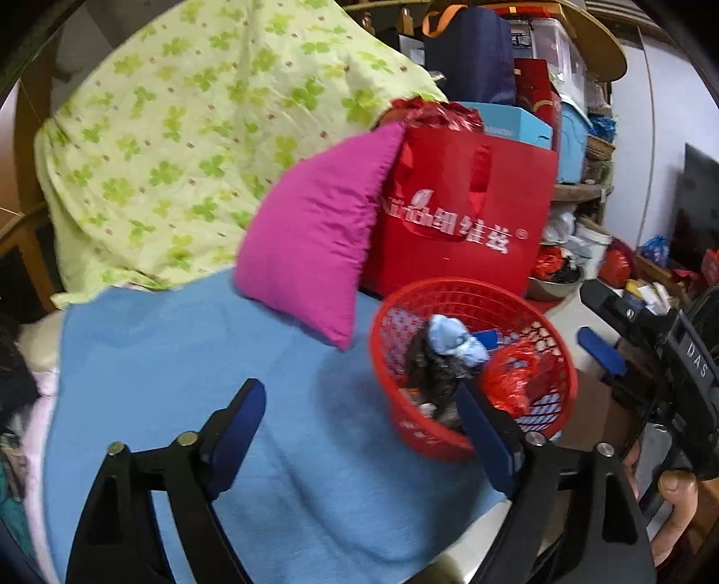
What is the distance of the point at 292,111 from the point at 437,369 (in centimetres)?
77.1

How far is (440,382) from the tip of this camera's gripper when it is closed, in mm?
137

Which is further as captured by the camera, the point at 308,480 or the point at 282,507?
the point at 308,480

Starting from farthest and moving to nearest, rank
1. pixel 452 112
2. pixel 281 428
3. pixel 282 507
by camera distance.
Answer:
pixel 452 112 → pixel 281 428 → pixel 282 507

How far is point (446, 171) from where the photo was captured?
1.240ft

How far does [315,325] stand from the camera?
1.484 ft

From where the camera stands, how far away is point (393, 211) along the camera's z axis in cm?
46.7

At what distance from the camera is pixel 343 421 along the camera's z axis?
34.4 cm

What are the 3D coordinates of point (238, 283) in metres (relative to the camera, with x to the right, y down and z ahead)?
(-0.277, -0.055, 0.592)

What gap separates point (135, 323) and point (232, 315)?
0.937ft

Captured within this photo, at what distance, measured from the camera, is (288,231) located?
452 mm

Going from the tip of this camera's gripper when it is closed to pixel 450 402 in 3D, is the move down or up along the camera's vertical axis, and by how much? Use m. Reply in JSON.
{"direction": "down", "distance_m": 0.051}

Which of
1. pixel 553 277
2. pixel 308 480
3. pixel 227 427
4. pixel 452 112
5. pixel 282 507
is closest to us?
pixel 227 427

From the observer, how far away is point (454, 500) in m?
0.25

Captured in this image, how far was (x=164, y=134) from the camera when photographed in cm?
66.1

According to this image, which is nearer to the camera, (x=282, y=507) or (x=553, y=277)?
(x=282, y=507)

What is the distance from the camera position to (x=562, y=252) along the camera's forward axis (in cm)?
109.2

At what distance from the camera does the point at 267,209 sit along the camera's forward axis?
1.729 feet

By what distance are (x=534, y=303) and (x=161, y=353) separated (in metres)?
1.49

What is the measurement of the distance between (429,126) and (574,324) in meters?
1.28

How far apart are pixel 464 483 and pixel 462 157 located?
44.6 cm

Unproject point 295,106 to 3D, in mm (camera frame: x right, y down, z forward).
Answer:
(-177, -569, 613)

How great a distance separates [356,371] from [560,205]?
1.17 meters

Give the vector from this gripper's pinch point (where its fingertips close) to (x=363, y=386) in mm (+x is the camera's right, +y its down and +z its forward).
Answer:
(7, 80, 262)

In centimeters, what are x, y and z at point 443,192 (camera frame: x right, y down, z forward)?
(13.3, -18.0, 39.3)

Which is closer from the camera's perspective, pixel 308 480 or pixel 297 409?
pixel 308 480

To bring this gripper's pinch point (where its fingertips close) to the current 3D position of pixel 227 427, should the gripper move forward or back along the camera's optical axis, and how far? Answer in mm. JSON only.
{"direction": "back", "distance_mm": 51}
